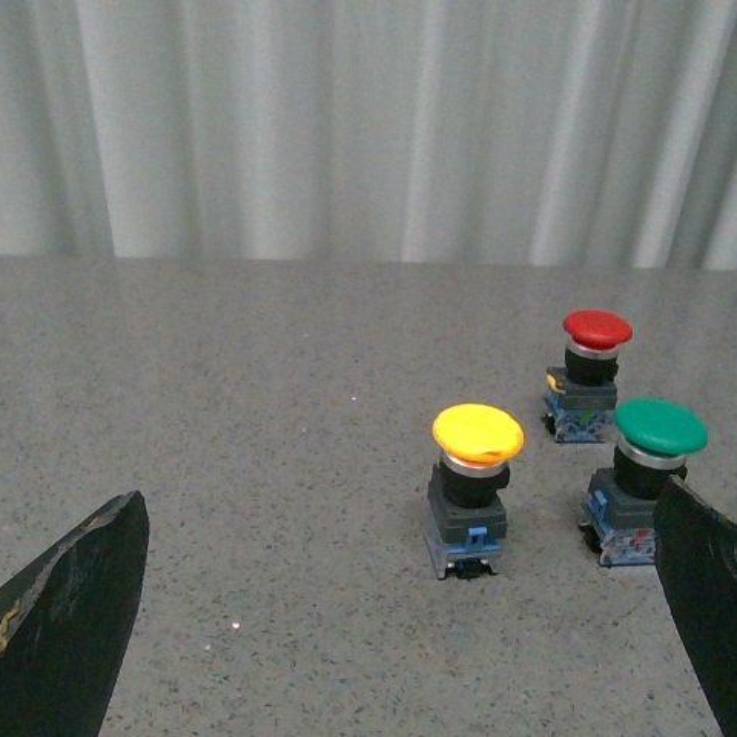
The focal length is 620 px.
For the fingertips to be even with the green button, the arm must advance 13.6 cm.
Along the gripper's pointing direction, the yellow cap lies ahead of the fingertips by 13.5 cm.
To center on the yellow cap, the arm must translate right.
